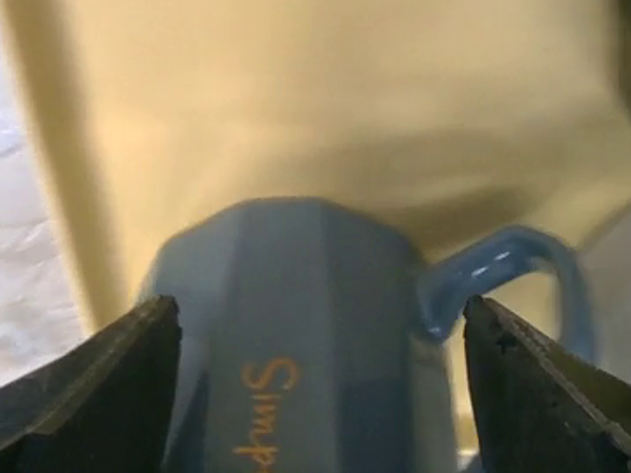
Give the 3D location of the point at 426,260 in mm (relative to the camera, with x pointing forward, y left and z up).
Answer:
(202, -29, -6)

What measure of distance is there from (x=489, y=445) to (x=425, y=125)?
0.260 ft

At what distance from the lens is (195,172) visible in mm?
186

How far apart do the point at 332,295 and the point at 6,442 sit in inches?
3.44

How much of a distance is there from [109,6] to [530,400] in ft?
0.38

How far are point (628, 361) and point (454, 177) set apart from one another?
0.06 meters

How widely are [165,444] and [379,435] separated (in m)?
0.04

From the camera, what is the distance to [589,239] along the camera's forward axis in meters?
0.20

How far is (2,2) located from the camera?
15.8 cm

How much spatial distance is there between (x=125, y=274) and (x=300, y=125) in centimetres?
6.7

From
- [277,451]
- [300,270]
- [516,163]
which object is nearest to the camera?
[277,451]

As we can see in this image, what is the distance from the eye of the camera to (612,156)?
0.18 metres

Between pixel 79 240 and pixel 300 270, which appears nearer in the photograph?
pixel 300 270

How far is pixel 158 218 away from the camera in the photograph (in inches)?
7.65

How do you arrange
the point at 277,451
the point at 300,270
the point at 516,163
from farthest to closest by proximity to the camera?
the point at 516,163, the point at 300,270, the point at 277,451

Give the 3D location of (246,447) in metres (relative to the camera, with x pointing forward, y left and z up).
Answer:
(0.132, 0.012, -0.036)

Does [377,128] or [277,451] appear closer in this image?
[277,451]

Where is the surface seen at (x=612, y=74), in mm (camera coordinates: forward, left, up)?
(168, -66, 36)

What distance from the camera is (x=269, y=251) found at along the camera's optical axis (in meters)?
0.17

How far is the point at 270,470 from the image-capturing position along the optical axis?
129mm

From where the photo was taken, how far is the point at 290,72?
0.17 m

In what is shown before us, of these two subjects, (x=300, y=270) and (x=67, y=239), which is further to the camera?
(x=67, y=239)

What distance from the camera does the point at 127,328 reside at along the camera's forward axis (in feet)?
0.40
